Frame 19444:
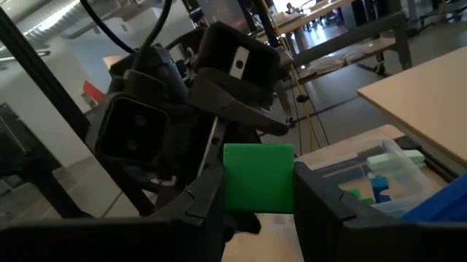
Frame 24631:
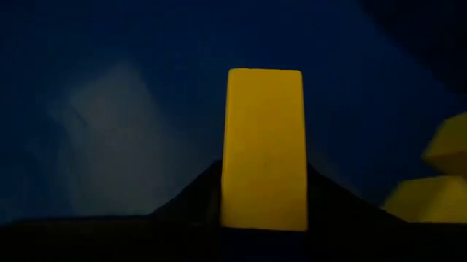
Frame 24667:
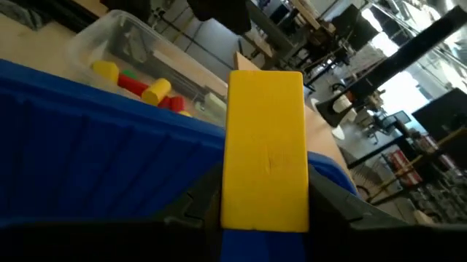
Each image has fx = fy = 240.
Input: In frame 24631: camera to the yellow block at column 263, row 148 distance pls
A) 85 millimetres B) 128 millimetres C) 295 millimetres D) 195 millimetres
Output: A)
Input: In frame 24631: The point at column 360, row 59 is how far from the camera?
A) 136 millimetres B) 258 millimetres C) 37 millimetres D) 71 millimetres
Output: A)
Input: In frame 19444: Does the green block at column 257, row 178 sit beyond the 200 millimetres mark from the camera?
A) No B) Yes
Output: A)
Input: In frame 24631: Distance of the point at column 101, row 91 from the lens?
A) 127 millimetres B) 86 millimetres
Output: A)
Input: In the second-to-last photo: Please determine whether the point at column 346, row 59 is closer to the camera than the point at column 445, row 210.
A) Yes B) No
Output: B)
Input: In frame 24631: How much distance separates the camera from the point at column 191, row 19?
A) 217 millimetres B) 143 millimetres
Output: B)
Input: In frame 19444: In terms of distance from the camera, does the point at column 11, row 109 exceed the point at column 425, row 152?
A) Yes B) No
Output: A)
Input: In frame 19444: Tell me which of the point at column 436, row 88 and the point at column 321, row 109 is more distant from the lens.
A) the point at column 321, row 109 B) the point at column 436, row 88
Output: A)
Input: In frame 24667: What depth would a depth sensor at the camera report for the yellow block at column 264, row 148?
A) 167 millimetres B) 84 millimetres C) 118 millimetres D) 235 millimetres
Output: B)
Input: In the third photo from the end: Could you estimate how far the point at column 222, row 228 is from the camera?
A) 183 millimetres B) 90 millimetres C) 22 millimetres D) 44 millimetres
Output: B)
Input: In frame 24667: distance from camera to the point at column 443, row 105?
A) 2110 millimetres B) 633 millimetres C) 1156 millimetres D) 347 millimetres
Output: A)
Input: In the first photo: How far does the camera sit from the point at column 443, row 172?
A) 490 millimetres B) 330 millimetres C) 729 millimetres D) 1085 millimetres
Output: A)
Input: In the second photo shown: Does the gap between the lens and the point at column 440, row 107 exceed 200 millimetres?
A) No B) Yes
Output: A)
